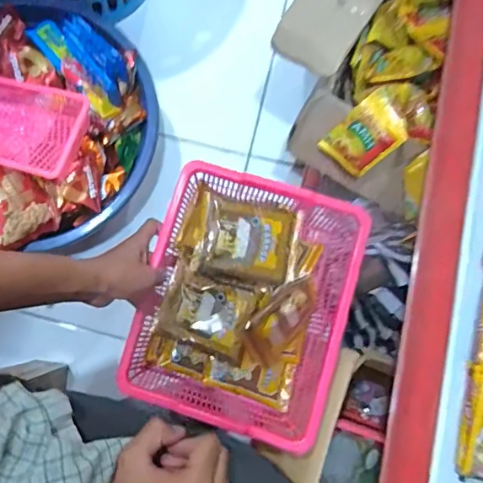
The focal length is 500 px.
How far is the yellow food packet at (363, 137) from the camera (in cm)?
63.5
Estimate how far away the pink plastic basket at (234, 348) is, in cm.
61.3
